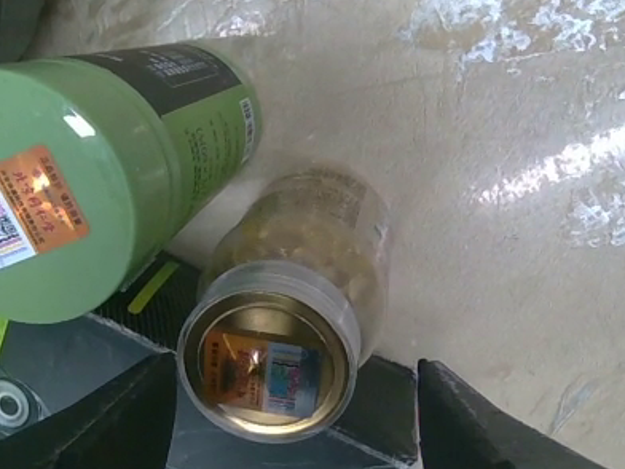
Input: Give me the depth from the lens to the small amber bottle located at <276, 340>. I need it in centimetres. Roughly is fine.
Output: 13 centimetres
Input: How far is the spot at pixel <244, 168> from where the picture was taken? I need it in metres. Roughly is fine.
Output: 0.22 metres
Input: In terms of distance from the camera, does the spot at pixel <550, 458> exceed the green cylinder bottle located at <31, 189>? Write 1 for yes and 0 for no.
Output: 0
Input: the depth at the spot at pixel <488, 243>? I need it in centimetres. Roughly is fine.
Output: 21 centimetres
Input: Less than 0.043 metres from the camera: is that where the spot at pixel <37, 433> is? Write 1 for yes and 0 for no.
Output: 0
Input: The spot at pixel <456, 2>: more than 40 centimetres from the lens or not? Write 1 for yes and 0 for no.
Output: 0
